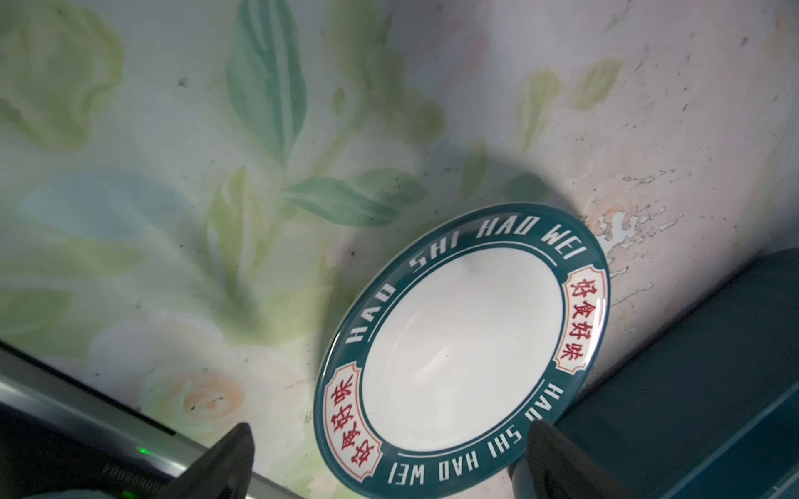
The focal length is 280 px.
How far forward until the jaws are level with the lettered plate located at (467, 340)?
around 6.2 cm
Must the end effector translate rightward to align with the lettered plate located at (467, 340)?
yes
